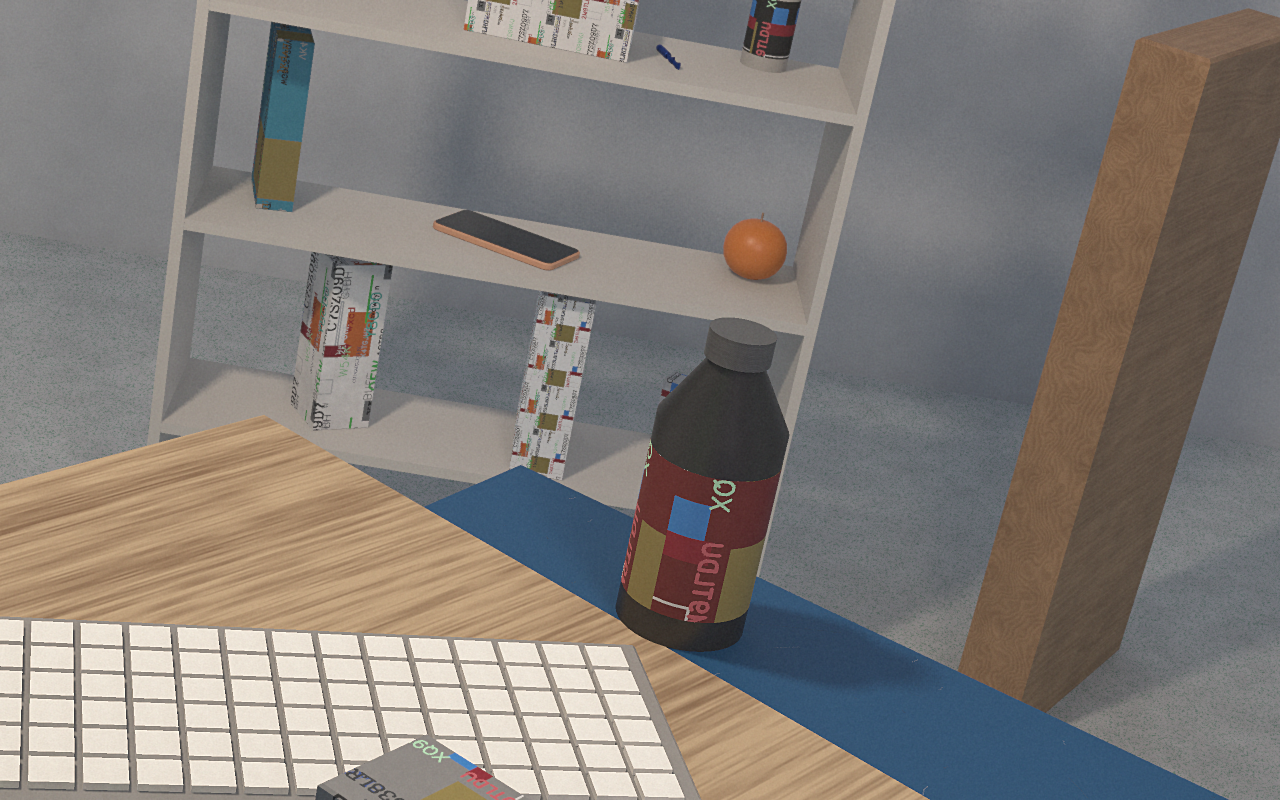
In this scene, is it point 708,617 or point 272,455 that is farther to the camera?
point 272,455

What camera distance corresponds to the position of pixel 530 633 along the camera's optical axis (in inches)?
38.66

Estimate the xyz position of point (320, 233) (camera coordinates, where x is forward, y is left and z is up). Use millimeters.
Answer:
(2341, 337, 175)

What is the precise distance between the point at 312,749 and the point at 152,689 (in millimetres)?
69

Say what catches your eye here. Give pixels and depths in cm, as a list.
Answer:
- bottle (706, 496): 96.4 cm

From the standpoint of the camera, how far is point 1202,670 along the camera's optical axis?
287.5 cm

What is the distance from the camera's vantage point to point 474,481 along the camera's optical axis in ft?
7.976

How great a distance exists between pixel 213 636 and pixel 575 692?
14.9 cm

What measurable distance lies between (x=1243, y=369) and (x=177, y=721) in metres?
3.010

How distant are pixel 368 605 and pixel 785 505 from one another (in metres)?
2.143

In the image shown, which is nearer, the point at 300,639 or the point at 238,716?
the point at 238,716

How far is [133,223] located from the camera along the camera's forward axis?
11.407 ft

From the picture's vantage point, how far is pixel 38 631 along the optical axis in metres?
0.875

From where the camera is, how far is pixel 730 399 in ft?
3.142

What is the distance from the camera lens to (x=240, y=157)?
11.278 ft

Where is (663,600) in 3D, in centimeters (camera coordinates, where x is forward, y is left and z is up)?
(98.6, -1.0, -8.9)

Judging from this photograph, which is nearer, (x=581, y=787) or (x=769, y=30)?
(x=581, y=787)

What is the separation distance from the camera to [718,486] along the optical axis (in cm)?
96.2
